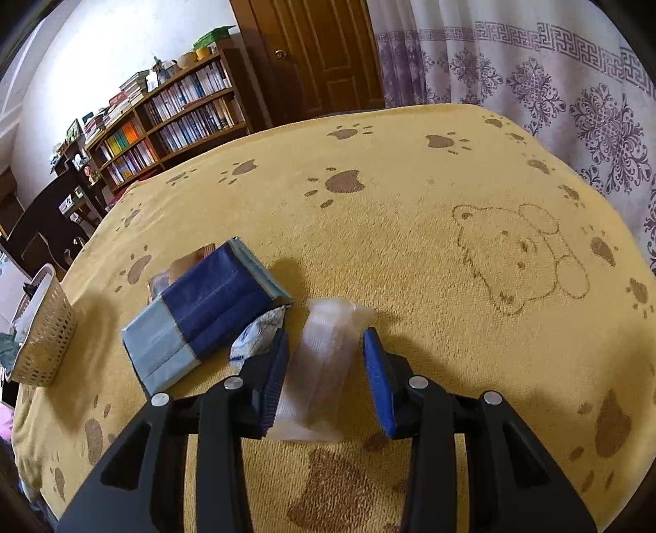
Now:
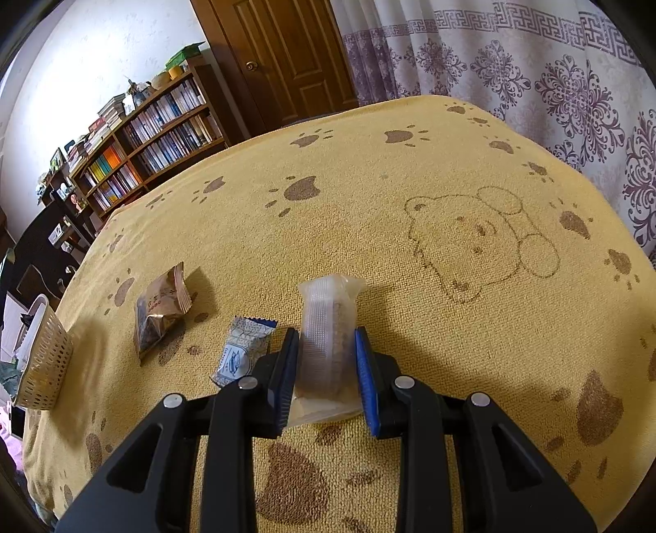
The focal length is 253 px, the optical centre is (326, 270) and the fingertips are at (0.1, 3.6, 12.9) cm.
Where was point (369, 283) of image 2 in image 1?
[421, 287]
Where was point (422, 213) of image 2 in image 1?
[470, 222]
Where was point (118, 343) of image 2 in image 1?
[130, 324]
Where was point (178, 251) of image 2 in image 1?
[206, 232]
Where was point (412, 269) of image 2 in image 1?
[462, 277]
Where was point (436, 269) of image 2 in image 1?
[485, 280]
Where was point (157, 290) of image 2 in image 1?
[182, 270]
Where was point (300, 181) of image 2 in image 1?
[342, 173]
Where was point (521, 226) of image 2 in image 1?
[557, 247]
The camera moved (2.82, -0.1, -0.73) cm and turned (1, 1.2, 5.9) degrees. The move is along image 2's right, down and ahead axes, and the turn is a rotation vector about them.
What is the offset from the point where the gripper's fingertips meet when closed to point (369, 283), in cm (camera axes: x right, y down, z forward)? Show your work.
Match in image 1: (421, 287)
Lens distortion: too large to triangulate
Estimated depth: about 14.9 cm
Right of the camera = (x - centre x) * depth / focal length = (369 - 326) * 14.9 / 253 = 2.5 cm
Down from the camera = (y - centre y) * depth / focal length = (283 - 270) * 14.9 / 253 = 0.8 cm
Offset = (right, down, depth) - fingertips = (2.5, 0.8, 14.9) - (0.1, 3.6, 12.9) = (2.4, -2.8, 2.0) cm
Between the fingers? no
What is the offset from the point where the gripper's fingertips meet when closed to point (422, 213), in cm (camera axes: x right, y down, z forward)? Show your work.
Match in image 1: (470, 222)
Lens distortion: too large to triangulate
Estimated depth: about 17.3 cm
Right of the camera: about 7.1 cm
Down from the camera: about -4.2 cm
Offset = (right, down, depth) - fingertips = (7.1, -4.2, 17.3) - (0.1, 3.6, 12.9) = (7.0, -7.8, 4.4) cm
Between the fingers? no
